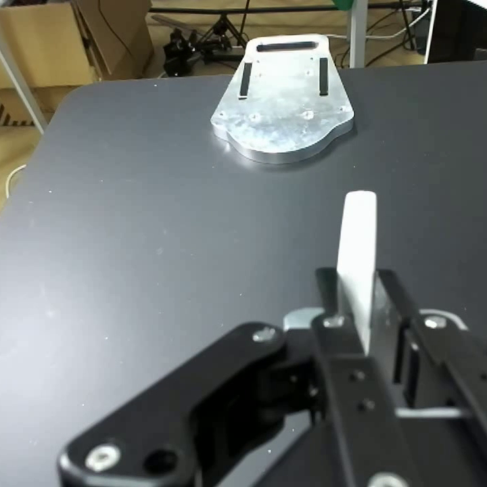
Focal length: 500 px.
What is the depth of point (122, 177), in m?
0.652
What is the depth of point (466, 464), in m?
0.084
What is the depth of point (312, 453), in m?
0.087
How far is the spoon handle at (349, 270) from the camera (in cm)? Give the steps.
Physical span ≈ 1.3 cm
Edge pixels: (336, 269), (374, 272)
Apparent span = √((374 − 336)² + (272 − 269)²) = 38 px
Distance = focal length × physical span / apparent span = 500 × 1.3 / 38 = 17.1 cm
